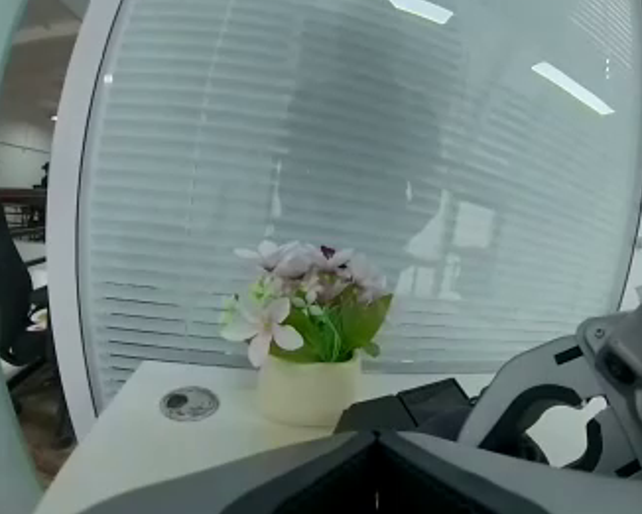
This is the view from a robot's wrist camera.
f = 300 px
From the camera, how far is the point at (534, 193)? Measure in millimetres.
433 millimeters
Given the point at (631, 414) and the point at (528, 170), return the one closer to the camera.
The point at (631, 414)
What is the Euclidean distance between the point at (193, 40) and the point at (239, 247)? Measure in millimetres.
297 millimeters
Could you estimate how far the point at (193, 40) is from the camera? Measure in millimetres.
363 millimeters
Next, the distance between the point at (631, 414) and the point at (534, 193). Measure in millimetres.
458 millimeters
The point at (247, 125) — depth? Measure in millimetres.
389 millimeters
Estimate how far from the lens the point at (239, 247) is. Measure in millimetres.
411 millimeters
